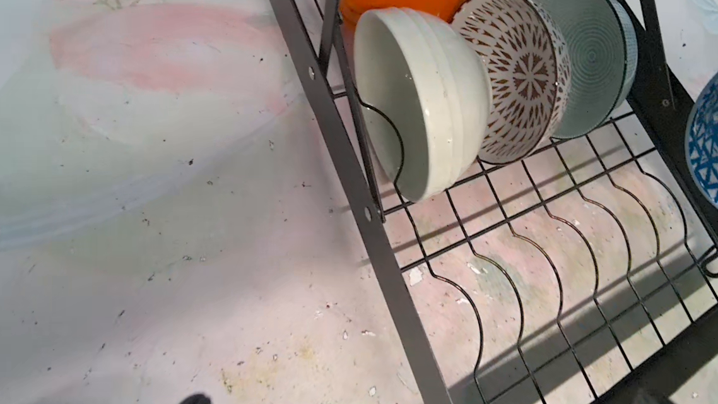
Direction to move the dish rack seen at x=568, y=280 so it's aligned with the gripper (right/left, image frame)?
left
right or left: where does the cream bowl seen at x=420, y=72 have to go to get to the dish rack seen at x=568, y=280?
right
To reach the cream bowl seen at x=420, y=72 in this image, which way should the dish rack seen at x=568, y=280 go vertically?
up
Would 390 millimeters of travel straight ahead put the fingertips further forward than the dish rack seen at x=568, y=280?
yes
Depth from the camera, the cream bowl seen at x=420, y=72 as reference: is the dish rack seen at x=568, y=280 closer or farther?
farther
